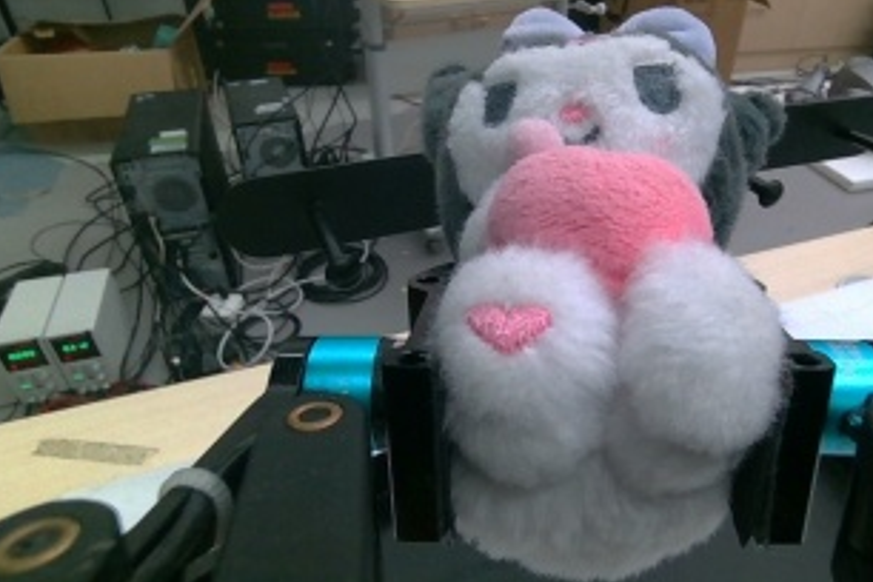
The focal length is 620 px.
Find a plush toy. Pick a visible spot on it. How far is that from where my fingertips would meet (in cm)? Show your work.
Where the fingertips would meet: at (576, 319), depth ≈ 11.2 cm
Plush toy: at (609, 340), depth ≈ 7.0 cm
Forward = object depth - fingertip depth = 7.0 - 11.2 = -4.2 cm
Right of the fingertips ≈ 0.0 cm
Down from the fingertips ≈ 0.0 cm
Distance = √(forward² + right² + down²) = √((-4.2)² + 0.0² + 0.0²) = 4.2 cm
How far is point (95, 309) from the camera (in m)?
1.190
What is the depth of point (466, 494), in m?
0.080
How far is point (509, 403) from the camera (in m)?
0.069
